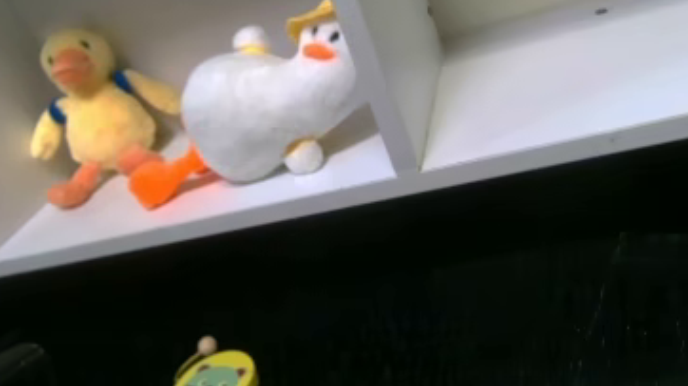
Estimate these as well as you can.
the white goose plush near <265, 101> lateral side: left
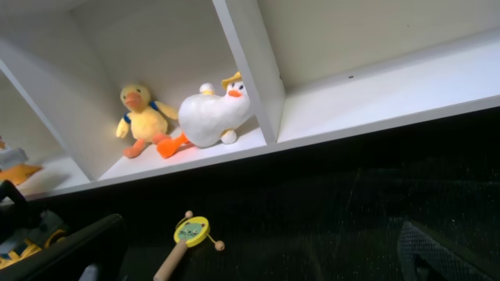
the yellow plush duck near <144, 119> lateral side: left
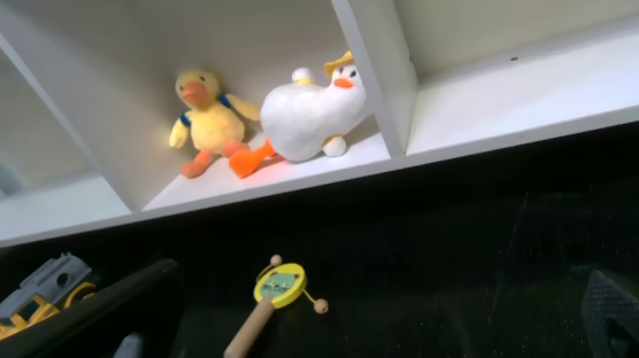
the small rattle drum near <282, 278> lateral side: left
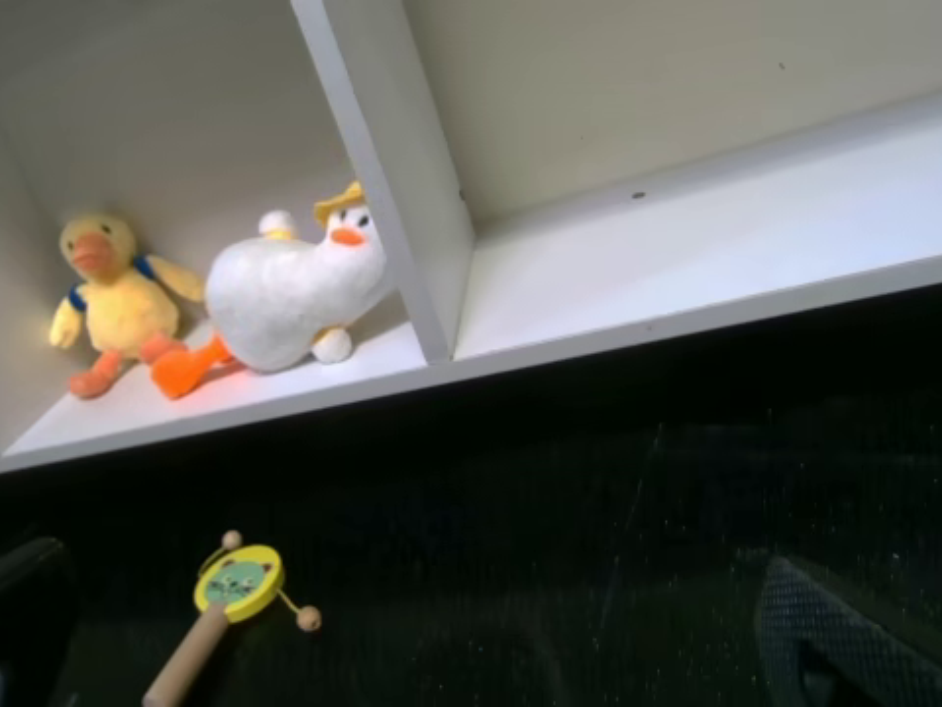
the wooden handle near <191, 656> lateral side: left
